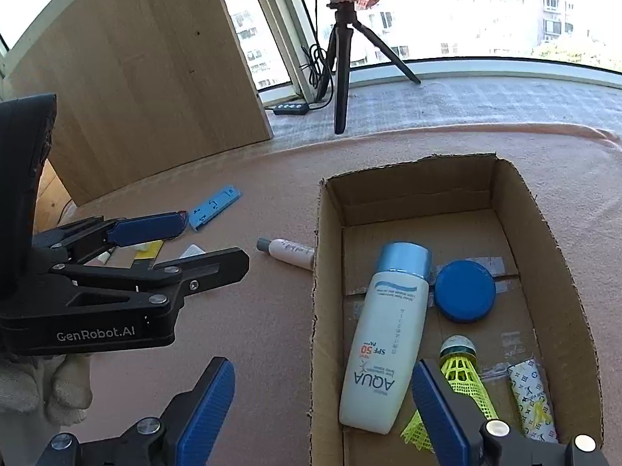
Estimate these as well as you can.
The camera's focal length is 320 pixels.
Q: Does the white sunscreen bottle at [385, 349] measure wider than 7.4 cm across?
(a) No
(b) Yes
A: a
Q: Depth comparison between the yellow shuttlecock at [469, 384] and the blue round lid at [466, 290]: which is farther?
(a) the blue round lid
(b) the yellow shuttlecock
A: a
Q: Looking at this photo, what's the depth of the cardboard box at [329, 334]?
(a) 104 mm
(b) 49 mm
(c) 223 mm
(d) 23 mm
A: c
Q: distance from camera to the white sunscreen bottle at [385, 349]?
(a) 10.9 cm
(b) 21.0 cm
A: b
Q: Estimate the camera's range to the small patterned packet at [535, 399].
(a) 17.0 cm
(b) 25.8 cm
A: a
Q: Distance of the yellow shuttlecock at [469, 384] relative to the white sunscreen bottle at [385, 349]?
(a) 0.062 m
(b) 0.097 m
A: a
